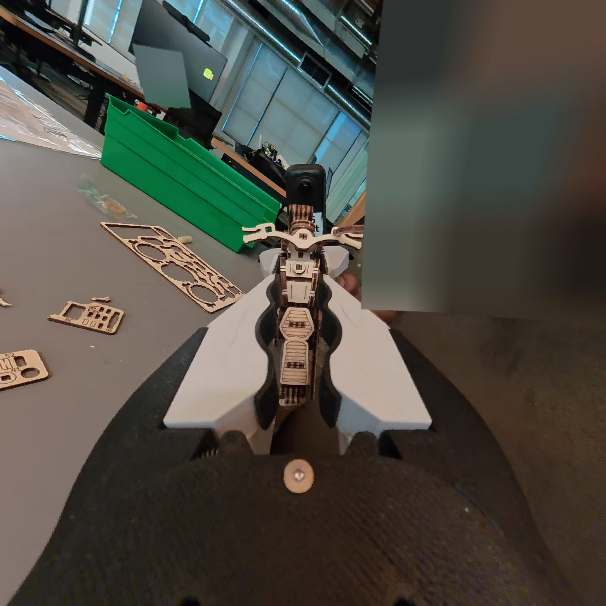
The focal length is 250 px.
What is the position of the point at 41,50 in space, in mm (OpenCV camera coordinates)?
(-1624, -1563, 1577)

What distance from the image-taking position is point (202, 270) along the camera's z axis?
34.5 centimetres

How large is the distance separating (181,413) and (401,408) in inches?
2.26

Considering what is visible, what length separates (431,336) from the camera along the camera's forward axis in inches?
9.33

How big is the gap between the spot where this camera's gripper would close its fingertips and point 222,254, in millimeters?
320

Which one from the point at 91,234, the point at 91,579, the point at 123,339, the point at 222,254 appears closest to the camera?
the point at 91,579

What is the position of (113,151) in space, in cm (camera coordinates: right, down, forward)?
(-30.9, -24.7, 41.5)

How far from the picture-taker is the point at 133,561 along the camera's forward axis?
0.132 feet

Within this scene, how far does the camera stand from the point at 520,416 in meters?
0.139

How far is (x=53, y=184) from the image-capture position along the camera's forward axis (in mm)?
300

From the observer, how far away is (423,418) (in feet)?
0.212

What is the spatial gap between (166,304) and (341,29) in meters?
4.948

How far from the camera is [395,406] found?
0.068 metres

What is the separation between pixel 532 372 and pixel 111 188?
530mm

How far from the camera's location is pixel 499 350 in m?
0.176

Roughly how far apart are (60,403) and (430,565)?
18.5cm

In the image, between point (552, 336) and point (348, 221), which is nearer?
point (552, 336)

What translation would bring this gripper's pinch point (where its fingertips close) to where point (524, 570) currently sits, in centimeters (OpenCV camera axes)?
(3.5, 5.6, -11.3)

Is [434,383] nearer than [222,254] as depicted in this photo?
Yes

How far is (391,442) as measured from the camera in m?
0.062

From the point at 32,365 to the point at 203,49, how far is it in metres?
5.977

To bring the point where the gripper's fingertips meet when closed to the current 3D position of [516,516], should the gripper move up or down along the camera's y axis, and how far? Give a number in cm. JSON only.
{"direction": "down", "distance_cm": 5.5}

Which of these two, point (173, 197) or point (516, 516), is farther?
point (173, 197)

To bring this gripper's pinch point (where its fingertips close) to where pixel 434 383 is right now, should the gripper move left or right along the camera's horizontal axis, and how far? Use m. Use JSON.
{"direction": "right", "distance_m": 0.038}

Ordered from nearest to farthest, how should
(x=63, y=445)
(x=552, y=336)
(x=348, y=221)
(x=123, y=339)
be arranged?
(x=63, y=445) → (x=552, y=336) → (x=123, y=339) → (x=348, y=221)

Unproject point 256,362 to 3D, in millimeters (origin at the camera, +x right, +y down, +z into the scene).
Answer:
(-15, 19, 80)

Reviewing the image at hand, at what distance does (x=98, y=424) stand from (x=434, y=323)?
27.1 cm
